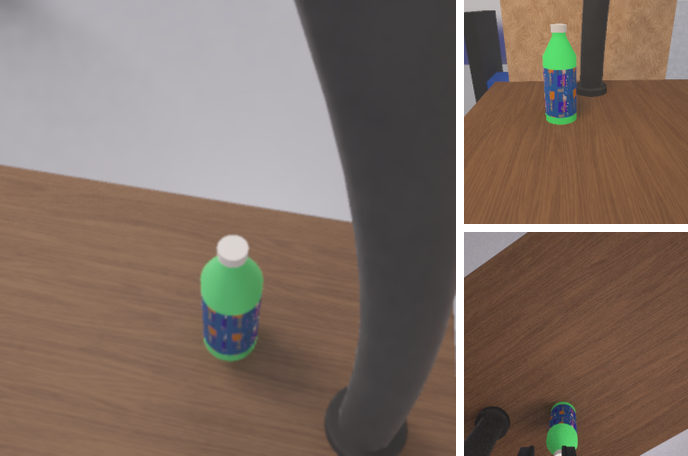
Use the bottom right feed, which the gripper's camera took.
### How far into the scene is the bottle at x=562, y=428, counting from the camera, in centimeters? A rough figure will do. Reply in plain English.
The bottle at x=562, y=428 lies at roughly 49 cm from the camera.

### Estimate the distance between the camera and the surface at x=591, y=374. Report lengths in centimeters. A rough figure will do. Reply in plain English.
The camera sees the surface at x=591, y=374 at a depth of 61 cm.

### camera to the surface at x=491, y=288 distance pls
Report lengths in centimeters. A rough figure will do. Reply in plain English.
From the viewpoint of this photo, the surface at x=491, y=288 is 57 cm away.

